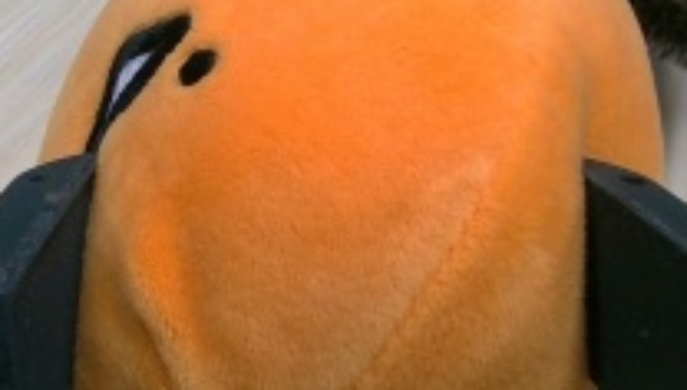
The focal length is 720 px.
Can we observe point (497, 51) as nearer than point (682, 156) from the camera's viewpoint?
Yes

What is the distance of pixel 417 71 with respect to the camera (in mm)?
79

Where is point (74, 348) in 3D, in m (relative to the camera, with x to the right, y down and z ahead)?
(-0.031, 0.018, 0.081)

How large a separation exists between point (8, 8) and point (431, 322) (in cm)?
26.1

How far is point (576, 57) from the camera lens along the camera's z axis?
90 millimetres

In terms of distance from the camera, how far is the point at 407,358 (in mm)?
74

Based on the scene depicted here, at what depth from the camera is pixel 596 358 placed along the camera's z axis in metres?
0.089

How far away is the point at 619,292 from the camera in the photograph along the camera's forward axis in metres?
0.084

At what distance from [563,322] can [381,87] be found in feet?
0.111

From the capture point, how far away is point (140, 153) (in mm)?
84

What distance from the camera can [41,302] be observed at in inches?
2.78

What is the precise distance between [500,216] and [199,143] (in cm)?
3.3

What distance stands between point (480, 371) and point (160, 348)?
0.034 m

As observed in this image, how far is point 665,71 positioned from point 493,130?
19.8cm

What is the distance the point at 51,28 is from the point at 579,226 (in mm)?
235

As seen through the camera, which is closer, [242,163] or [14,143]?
[242,163]

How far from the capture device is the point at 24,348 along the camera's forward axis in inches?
2.62

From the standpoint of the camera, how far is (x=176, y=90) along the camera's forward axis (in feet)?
0.273

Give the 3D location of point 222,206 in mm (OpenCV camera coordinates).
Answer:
(-13, 1, 78)

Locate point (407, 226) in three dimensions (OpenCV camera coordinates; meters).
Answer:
(0.006, 0.003, 0.075)

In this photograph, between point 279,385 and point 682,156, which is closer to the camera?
point 279,385
